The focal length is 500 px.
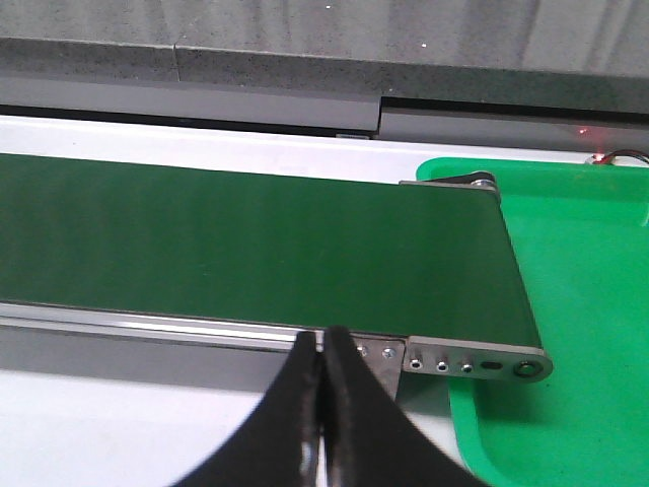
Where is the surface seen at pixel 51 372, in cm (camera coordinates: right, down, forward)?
(-18.0, 9.4, 33.6)

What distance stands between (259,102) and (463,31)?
25.4cm

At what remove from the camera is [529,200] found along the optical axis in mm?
493

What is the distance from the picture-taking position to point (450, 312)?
295 mm

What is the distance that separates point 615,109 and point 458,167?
192mm

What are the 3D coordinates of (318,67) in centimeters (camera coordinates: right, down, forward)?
(-0.2, -17.1, 52.3)

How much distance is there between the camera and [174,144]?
55.9cm

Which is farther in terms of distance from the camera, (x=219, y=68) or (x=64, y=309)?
(x=219, y=68)

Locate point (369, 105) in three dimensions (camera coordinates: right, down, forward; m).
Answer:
(0.054, -0.141, 0.557)

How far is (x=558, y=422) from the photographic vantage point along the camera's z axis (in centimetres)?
31.4

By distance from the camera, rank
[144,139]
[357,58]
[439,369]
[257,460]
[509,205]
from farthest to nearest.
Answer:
[144,139]
[357,58]
[509,205]
[439,369]
[257,460]

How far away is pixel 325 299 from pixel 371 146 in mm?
305

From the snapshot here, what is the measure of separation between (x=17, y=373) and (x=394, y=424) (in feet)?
1.123

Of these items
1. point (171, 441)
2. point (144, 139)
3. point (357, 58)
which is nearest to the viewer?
point (171, 441)

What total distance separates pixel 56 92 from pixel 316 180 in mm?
364

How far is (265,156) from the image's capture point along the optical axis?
0.546m

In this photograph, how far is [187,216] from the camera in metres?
0.357

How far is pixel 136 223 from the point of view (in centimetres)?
34.9

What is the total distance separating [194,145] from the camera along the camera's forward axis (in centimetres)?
56.0

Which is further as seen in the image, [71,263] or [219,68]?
[219,68]

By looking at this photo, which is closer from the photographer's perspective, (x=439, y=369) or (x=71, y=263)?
(x=439, y=369)

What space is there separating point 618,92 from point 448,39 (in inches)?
7.26

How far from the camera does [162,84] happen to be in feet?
1.813
